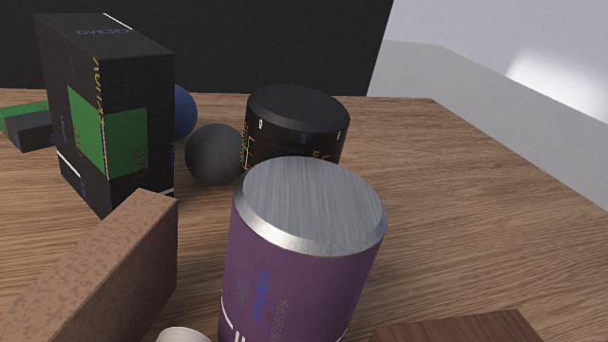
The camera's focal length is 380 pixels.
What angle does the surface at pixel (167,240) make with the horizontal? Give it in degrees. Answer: Roughly 90 deg.
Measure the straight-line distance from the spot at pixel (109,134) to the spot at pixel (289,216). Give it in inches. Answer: Roughly 5.7 in.
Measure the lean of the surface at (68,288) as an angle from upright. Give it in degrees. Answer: Roughly 90 deg.
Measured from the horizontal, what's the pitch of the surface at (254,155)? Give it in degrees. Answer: Roughly 90 deg.
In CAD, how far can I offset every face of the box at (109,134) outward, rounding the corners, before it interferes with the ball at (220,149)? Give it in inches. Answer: Roughly 1.1 in.
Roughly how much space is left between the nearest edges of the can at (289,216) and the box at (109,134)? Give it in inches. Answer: Roughly 3.9 in.
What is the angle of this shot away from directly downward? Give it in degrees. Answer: Roughly 59 deg.
